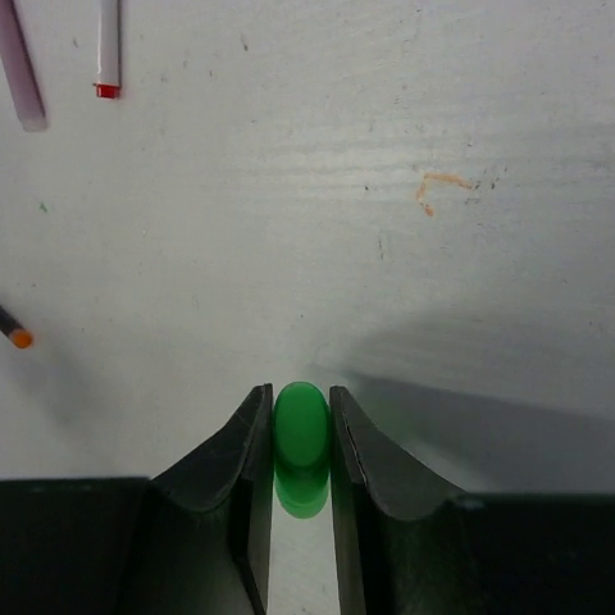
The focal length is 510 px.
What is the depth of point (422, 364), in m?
0.140
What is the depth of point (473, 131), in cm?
11.9
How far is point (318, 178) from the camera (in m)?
0.151
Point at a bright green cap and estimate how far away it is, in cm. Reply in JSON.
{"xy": [301, 423], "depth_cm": 12.7}
